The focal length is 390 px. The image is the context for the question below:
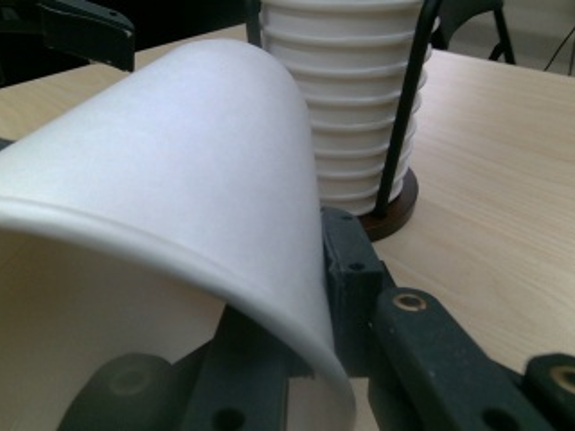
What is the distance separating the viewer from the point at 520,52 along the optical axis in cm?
138.5

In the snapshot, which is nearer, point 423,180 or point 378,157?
point 378,157

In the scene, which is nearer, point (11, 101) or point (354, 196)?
point (354, 196)

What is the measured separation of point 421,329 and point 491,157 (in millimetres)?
274

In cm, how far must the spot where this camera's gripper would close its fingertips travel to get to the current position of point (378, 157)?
10.2

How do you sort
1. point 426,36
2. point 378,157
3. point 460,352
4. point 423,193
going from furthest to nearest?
point 423,193 > point 378,157 > point 426,36 > point 460,352

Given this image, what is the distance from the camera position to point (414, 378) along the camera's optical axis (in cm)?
5.5

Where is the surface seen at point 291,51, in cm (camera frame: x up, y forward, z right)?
(7.3, 17.3, 0.2)

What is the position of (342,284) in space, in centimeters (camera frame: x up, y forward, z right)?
(-1.3, 7.6, 1.1)

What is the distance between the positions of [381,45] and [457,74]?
32.0 cm

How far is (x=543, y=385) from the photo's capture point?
53 mm

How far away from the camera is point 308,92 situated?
0.18 meters

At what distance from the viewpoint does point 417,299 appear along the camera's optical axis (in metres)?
0.07

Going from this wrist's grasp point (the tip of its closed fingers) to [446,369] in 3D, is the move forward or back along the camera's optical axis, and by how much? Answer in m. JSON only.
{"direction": "back", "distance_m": 0.059}

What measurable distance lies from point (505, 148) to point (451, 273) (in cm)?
15.6

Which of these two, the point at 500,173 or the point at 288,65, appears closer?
the point at 288,65

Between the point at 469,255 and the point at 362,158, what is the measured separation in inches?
3.18

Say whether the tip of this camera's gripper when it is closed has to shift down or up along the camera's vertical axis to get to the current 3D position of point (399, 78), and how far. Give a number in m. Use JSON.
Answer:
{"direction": "up", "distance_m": 0.068}

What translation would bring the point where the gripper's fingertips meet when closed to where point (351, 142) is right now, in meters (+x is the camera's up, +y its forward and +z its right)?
(0.042, 0.078, 0.025)

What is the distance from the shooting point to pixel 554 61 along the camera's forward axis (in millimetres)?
1334

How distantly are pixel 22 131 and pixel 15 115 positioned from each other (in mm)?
43

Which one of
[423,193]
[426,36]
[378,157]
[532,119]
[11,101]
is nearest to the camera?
[426,36]

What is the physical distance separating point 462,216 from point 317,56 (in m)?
0.14

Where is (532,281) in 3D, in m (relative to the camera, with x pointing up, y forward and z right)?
(-0.033, 0.200, 0.124)

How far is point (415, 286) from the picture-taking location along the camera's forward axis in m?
0.20

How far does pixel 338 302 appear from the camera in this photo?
0.249 ft

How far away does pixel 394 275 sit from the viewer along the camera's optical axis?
7.98 inches
